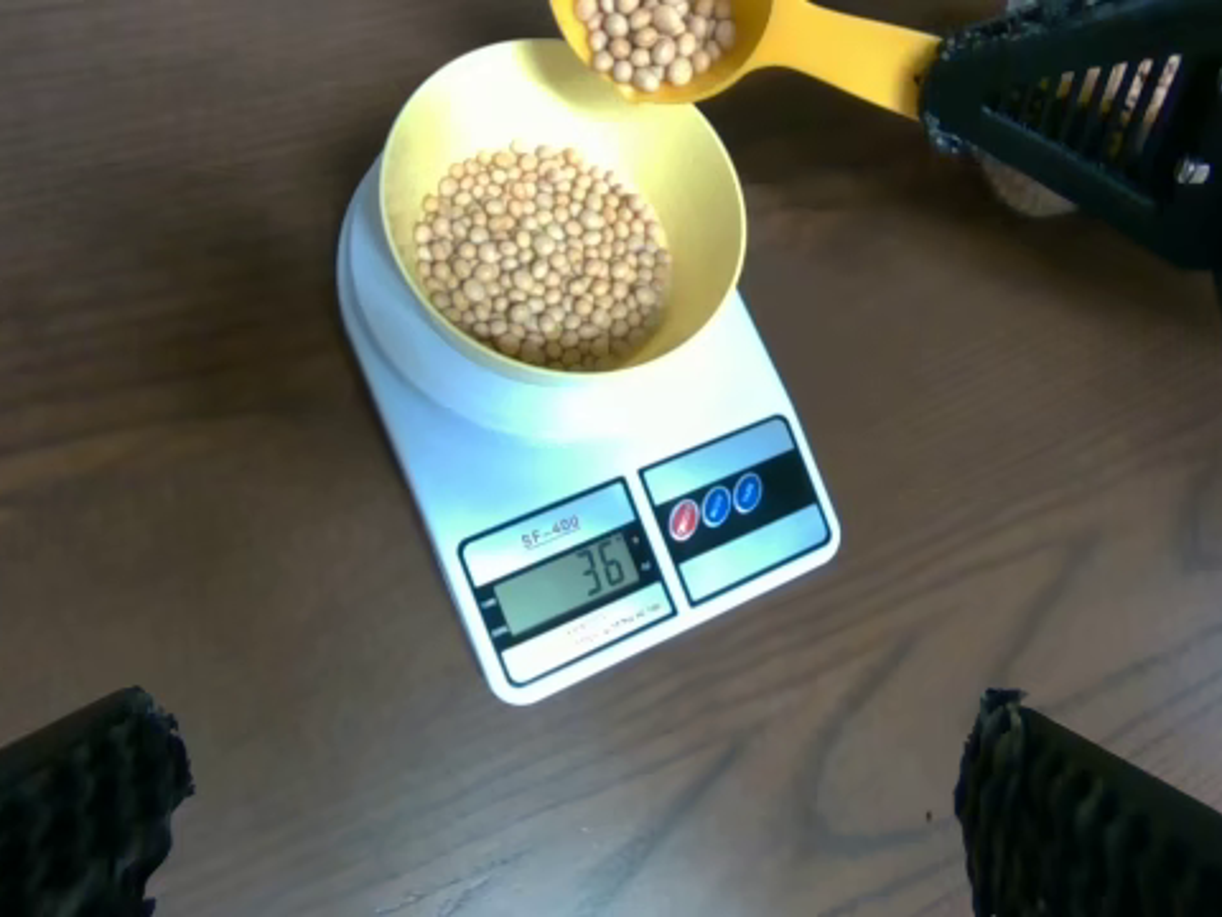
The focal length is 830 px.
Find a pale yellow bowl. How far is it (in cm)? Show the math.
Position in the image: (512, 92)
Opposite edges: (390, 136), (720, 302)
Size in pixels = sqrt((720 - 390)^2 + (302 - 136)^2) = 369 px
Physical size: about 11.8 cm
Depth = focal length * physical size / size in pixels = 830 * 11.8 / 369 = 26.5 cm
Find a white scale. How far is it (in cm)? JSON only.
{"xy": [619, 495], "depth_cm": 30.7}
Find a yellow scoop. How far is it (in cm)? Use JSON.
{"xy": [864, 54], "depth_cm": 20.3}
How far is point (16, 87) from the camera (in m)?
0.315
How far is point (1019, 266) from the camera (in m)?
0.407
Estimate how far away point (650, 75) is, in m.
0.230
